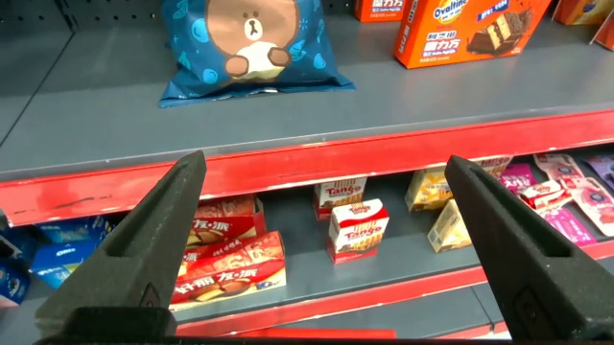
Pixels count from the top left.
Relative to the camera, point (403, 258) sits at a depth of 68.3cm.
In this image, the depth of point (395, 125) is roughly 33.4cm.
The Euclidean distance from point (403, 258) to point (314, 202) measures 22.9cm.
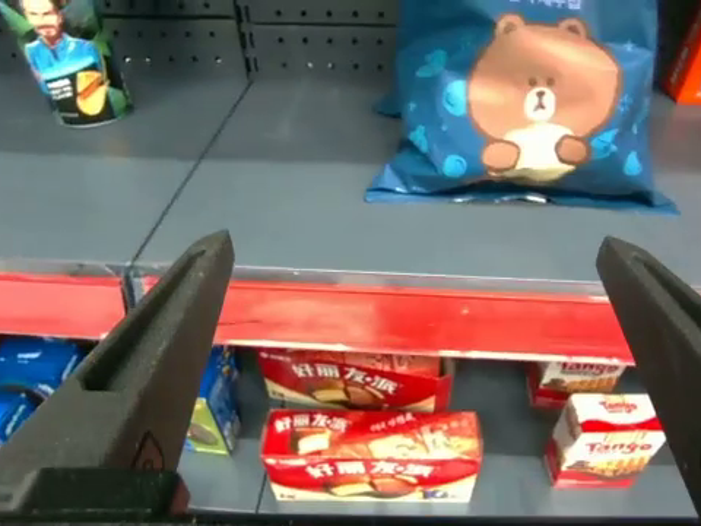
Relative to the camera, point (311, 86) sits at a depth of 49.2cm.
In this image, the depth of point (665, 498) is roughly 56.9cm.
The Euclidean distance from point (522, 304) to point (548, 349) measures 4.1cm.
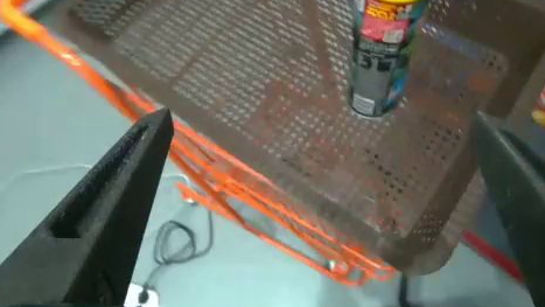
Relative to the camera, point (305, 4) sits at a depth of 56.0cm.
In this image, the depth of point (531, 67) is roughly 41.2cm.
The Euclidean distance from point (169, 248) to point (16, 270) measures 108.8cm.
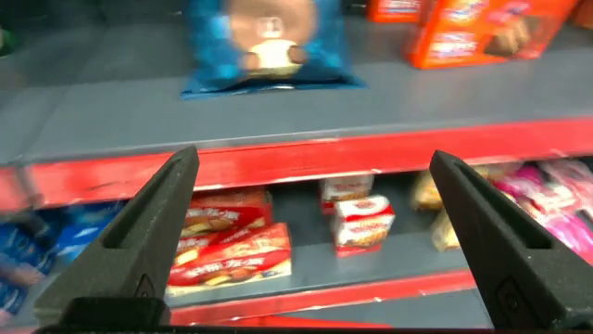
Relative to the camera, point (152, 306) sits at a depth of 6.1cm.
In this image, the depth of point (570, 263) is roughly 7.3cm.
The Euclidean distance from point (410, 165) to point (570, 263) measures 28.7cm.
